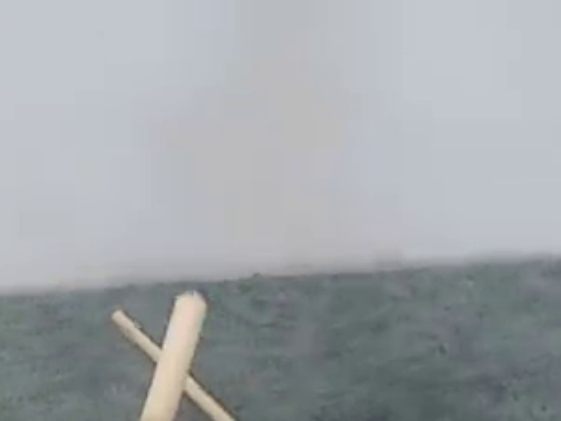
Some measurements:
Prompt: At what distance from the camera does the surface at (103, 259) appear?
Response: 0.399 m

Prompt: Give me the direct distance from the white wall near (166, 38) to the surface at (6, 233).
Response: 0.129 m

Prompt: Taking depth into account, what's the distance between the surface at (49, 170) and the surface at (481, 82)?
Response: 0.186 m

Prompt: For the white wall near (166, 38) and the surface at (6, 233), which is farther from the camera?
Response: the surface at (6, 233)

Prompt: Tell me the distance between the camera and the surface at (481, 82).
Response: 0.374 m

